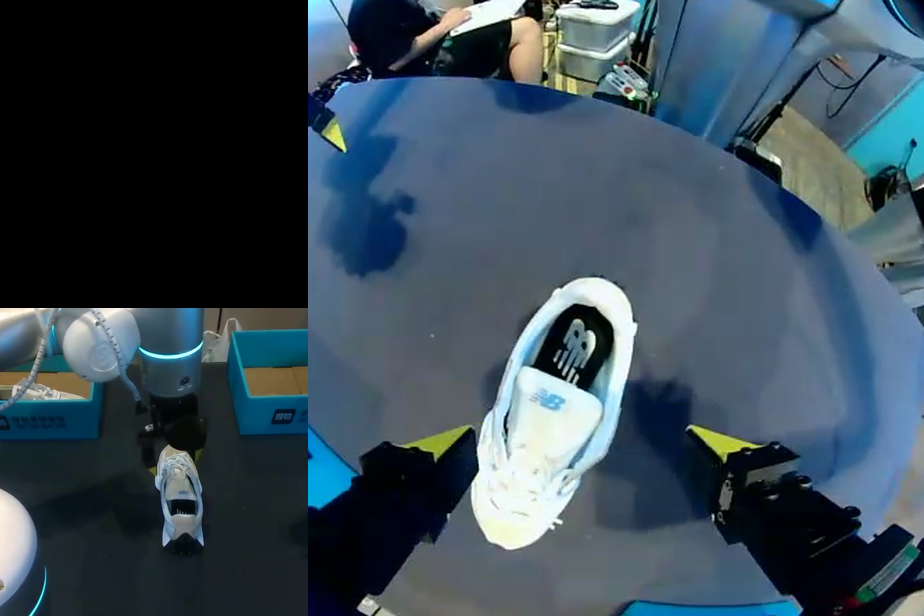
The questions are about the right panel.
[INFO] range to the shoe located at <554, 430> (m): 0.201
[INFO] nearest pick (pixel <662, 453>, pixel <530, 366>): pixel <530, 366>
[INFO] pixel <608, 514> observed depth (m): 0.276
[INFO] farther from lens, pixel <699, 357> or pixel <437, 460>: pixel <699, 357>
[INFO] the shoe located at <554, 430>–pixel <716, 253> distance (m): 0.271
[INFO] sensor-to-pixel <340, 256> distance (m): 0.280
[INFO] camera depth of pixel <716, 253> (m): 0.342
